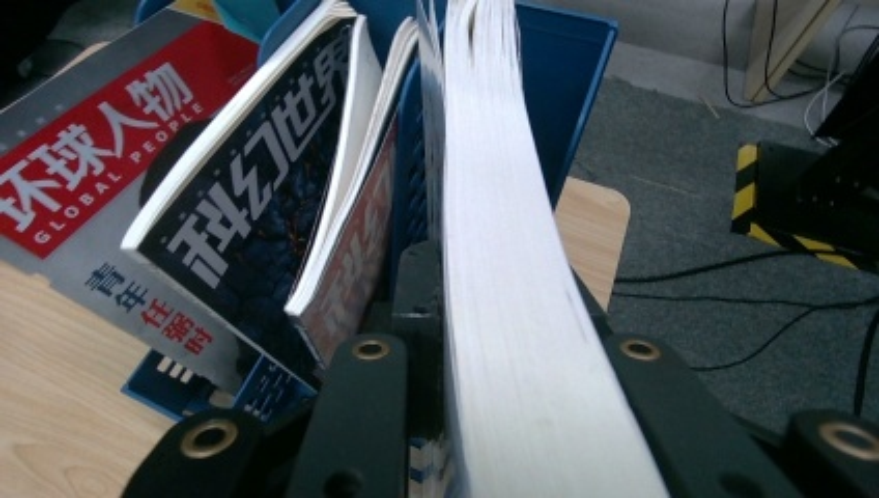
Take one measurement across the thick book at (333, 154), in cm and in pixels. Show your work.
True size: about 16.8 cm
Endpoints: (214, 315), (407, 56)
Size in pixels = sqrt((407 - 214)^2 + (315 - 56)^2) = 323 px
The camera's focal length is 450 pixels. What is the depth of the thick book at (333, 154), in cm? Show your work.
Depth = focal length * true size / size in pixels = 450 * 16.8 / 323 = 23.4 cm
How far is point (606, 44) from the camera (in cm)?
22.0
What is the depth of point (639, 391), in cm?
6.5
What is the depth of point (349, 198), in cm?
19.0
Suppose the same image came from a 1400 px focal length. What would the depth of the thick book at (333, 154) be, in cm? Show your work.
Depth = focal length * true size / size in pixels = 1400 * 16.8 / 323 = 72.8 cm
